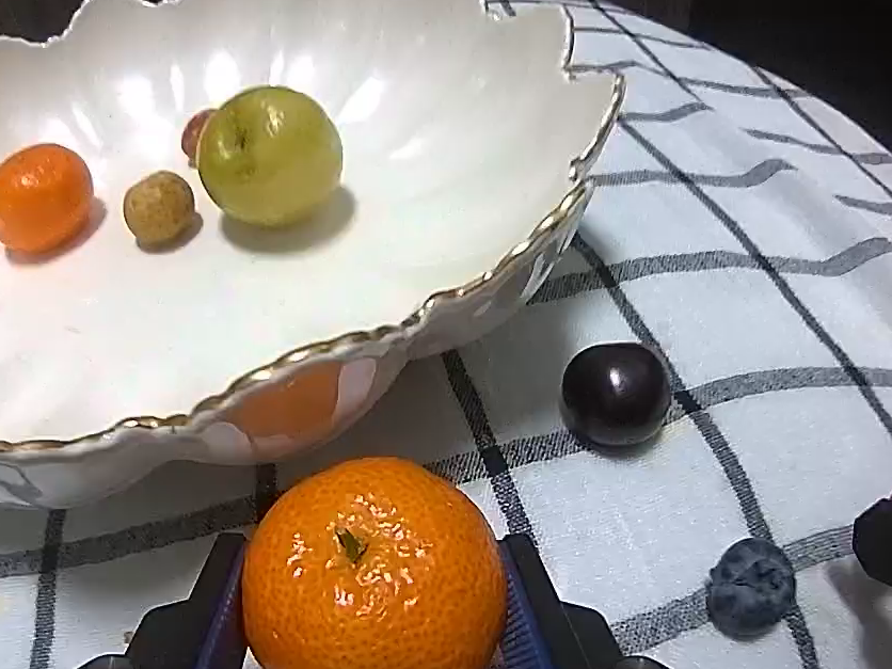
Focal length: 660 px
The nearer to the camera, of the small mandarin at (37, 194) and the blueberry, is the blueberry.
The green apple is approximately 5 cm in width.
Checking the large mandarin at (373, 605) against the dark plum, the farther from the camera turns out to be the dark plum.
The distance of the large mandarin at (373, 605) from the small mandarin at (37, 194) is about 20 cm.
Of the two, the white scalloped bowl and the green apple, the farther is the green apple.
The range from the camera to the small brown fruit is 21 cm.
